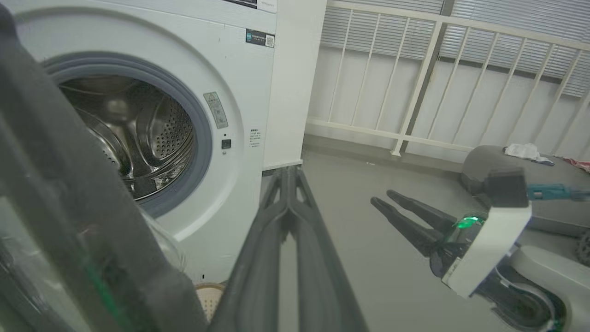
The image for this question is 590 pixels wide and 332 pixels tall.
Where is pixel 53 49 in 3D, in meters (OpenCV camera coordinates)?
(-0.351, -0.163, 0.308)

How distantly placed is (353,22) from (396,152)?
1085 mm

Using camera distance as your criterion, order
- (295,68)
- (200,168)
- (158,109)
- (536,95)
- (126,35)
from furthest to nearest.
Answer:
(536,95) → (295,68) → (158,109) → (200,168) → (126,35)

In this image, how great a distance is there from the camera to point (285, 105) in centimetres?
126.4

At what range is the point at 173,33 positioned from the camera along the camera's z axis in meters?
0.374

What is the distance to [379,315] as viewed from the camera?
0.697m

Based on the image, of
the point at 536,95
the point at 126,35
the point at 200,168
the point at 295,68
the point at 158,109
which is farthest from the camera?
the point at 536,95

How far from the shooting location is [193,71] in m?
0.428

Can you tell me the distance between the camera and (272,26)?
18.30 inches

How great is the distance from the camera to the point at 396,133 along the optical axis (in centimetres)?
189.5

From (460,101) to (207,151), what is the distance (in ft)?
6.095

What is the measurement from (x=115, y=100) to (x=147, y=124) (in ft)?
0.373

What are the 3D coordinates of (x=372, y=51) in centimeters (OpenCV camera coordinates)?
(60.6, -84.0, 172.5)

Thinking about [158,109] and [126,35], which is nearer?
[126,35]

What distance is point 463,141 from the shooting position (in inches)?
67.88

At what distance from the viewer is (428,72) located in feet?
5.288

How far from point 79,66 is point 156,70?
0.107 metres

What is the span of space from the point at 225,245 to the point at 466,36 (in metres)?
1.910

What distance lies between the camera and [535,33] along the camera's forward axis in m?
1.298

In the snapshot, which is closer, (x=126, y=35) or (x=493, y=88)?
(x=126, y=35)

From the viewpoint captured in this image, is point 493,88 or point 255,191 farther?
point 493,88

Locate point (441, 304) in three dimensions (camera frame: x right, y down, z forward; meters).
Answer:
(0.503, 0.488, 0.745)

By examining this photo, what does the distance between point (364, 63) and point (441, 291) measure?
1.581 m
